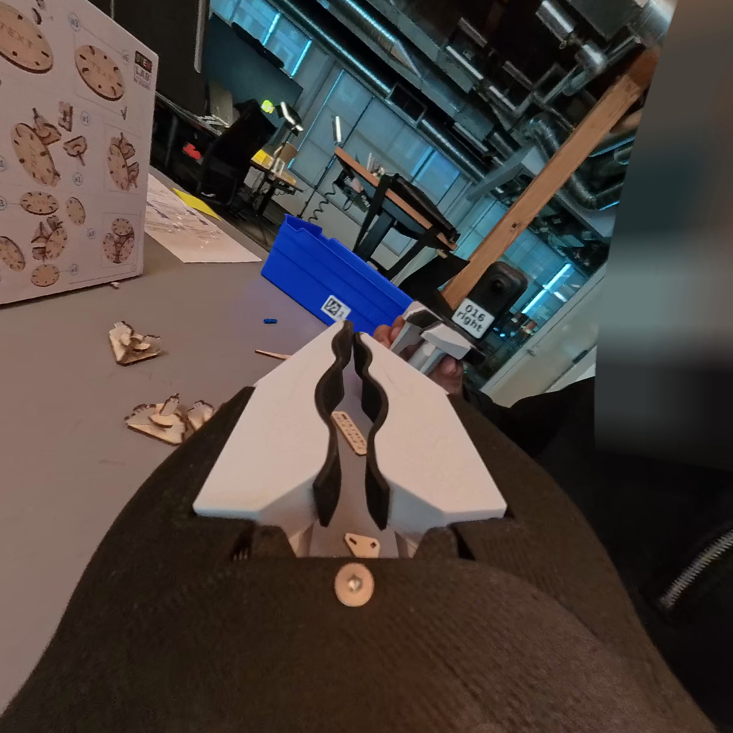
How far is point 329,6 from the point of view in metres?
4.172

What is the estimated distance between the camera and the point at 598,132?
2.413 metres

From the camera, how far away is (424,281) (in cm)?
216.7

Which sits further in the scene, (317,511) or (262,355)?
(262,355)

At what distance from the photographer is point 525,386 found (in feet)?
11.788

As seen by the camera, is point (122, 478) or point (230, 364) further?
point (230, 364)

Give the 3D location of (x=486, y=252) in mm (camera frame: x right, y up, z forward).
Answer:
(1005, 958, 2773)

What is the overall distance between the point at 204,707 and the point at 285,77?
6.565m

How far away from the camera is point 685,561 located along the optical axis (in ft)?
0.729

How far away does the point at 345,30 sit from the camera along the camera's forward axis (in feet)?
16.025

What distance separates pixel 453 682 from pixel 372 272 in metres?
0.693

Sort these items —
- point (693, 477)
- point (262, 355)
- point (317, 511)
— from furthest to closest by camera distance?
point (262, 355) > point (693, 477) > point (317, 511)

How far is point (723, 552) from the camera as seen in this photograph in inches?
8.19

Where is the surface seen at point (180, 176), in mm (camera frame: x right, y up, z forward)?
(-1145, 1162, 1971)

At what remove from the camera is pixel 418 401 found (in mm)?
92

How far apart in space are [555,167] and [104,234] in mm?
3145

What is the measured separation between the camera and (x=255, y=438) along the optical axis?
0.080 metres

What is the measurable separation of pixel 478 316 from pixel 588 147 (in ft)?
9.877

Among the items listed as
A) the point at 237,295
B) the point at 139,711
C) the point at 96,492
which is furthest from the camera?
the point at 237,295

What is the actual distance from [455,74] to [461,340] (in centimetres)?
509.3

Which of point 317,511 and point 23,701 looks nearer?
point 23,701

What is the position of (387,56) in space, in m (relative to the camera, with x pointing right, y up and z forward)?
(0.275, 4.178, 4.369)

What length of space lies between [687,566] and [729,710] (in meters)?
0.066
